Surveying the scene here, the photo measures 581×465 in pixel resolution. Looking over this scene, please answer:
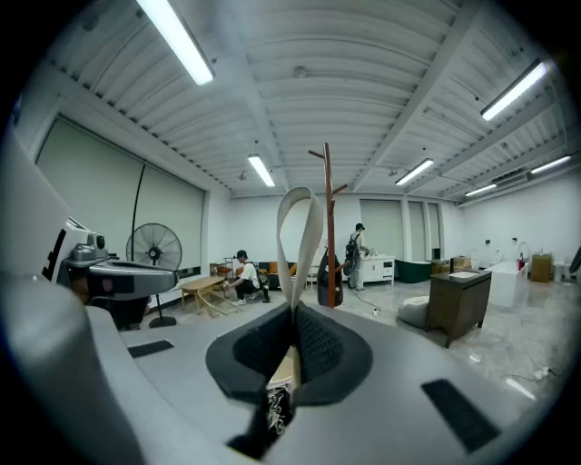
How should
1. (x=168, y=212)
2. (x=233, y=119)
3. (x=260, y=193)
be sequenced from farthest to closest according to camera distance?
1. (x=260, y=193)
2. (x=168, y=212)
3. (x=233, y=119)

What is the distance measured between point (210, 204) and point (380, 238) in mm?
6836

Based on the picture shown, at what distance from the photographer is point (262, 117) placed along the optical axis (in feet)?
6.398

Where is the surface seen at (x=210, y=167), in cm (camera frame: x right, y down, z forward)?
(-259.9, -213.1, 376.2)

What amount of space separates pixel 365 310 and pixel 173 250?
435.4 cm

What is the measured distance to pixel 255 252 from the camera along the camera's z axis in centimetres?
563.3

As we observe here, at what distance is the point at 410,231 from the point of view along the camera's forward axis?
4867 mm

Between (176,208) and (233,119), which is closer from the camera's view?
(233,119)

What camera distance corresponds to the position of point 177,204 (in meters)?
3.353

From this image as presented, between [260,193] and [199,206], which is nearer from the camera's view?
[199,206]

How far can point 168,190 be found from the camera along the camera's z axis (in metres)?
2.977

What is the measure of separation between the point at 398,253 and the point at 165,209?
8442mm

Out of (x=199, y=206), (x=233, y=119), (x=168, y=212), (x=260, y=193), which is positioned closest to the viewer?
(x=233, y=119)

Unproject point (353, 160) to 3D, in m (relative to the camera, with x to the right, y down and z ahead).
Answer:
(1.758, -2.117, 3.464)

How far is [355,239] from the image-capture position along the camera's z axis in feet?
13.959

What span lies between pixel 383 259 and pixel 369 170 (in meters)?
3.153

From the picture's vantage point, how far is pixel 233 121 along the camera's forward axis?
2.160 m

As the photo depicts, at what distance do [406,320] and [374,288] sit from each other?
8.069 ft

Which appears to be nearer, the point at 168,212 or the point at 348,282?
the point at 168,212

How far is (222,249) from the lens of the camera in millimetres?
5281

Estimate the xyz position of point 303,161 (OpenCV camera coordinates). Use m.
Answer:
(0.336, -2.095, 3.659)

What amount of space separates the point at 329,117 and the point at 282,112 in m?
0.879

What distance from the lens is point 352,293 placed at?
3.962m
